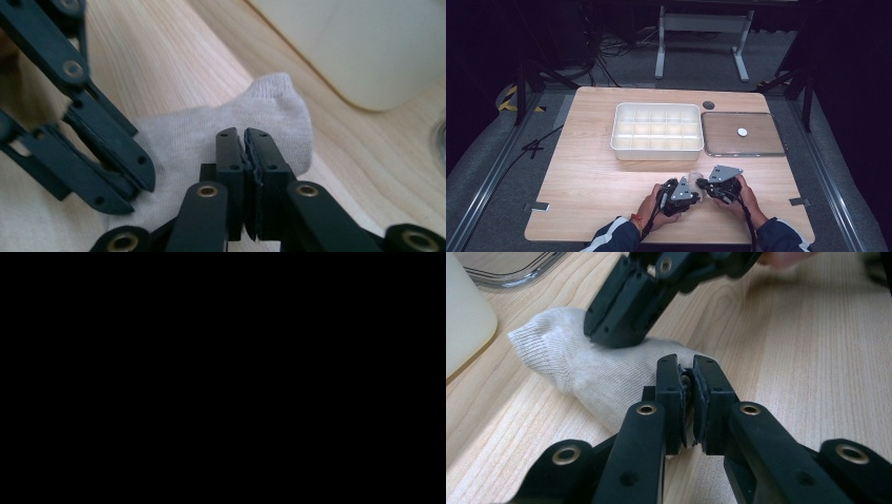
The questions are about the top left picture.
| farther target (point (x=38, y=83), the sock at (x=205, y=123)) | Point (x=38, y=83) |
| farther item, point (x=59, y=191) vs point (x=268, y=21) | Point (x=268, y=21) |
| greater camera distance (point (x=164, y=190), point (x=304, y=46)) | Point (x=304, y=46) |
